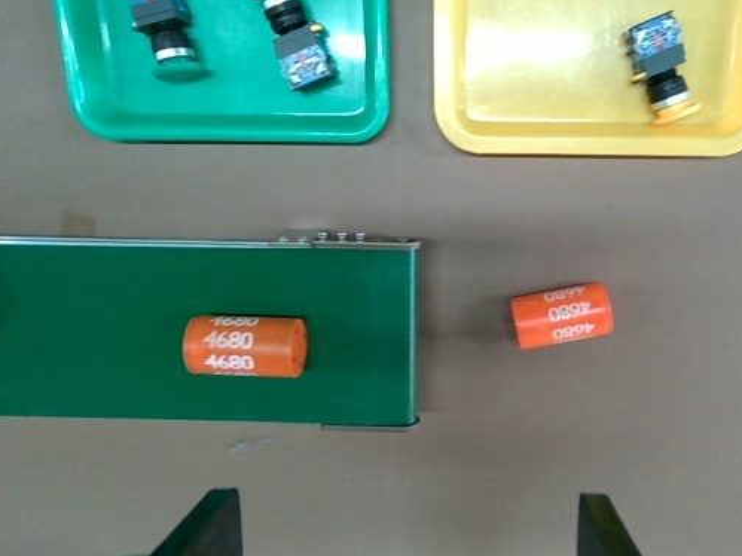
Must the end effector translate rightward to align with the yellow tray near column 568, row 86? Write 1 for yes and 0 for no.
1
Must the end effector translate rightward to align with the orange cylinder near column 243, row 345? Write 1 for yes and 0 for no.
0
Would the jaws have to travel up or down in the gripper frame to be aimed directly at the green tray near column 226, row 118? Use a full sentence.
For pointing at the green tray near column 226, row 118, the required vertical shift in the end effector's frame is up.
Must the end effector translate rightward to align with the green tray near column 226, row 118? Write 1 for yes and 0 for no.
0
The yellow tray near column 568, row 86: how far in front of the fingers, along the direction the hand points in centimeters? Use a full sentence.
For the fingertips to be even with the yellow tray near column 568, row 86, the arm must advance 33.0 centimeters.
